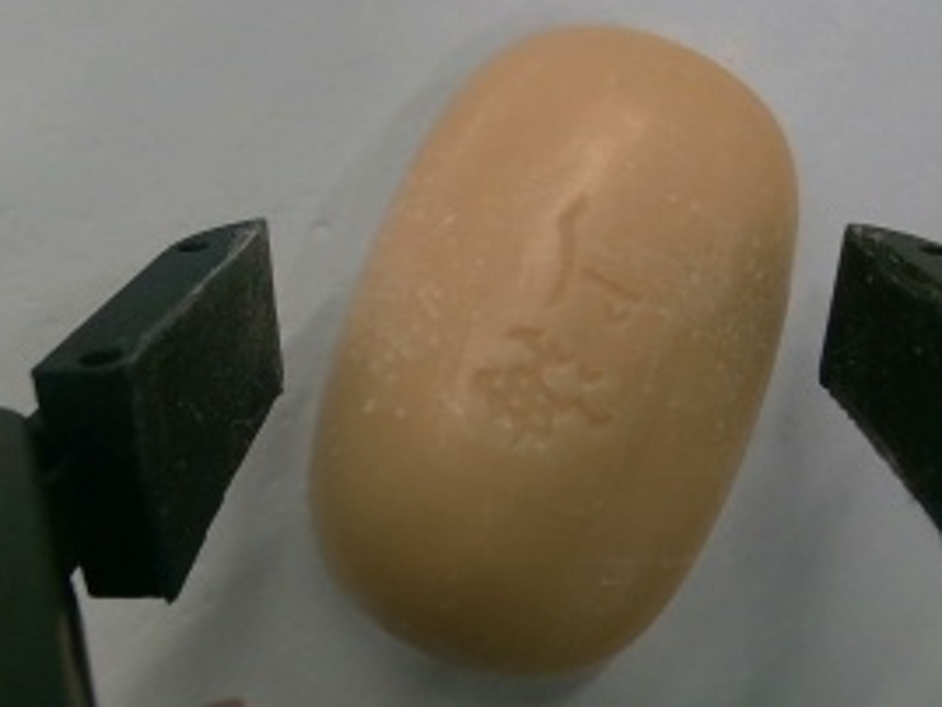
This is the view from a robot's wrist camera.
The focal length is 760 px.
Taking its longest dimension, the peach-coloured oval soap bar measures about 3.5 in.
Width-wise, the peach-coloured oval soap bar comes in at 2.2 in.
The peach-coloured oval soap bar is at a depth of 3.8 in.
